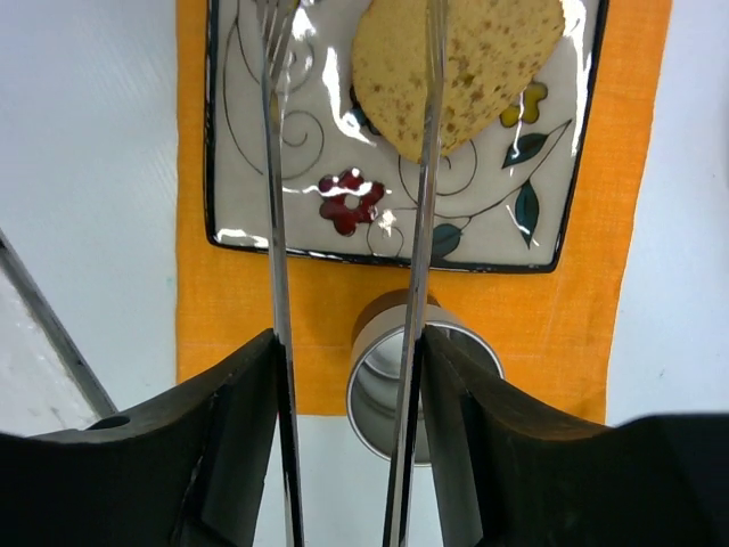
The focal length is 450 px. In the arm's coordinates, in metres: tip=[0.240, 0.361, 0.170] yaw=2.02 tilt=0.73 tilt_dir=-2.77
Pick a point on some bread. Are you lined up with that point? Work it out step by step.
Bread: pixel (456, 68)
Spot straight below the gripper: (343, 277)
Offset right in the picture ≈ 0.060 m
Offset up in the picture ≈ 0.112 m
Picture right, in the arm's axes = (cos(yaw), sin(yaw)) = (cos(2.02), sin(2.02)) = (-0.434, 0.901)
Picture up, in the arm's axes = (-sin(yaw), cos(yaw)) = (-0.901, -0.434)
Move = offset right × picture right + offset up × picture up = 0.060 × (-0.434, 0.901) + 0.112 × (-0.901, -0.434) = (-0.127, 0.005) m
New position = tip + move = (0.240, 0.361) + (-0.127, 0.005) = (0.113, 0.366) m
Length of the move = √((-0.127)² + 0.005²) = 0.127 m
Lined up (within 0.02 m)? 0.127 ≥ 0.02, so no
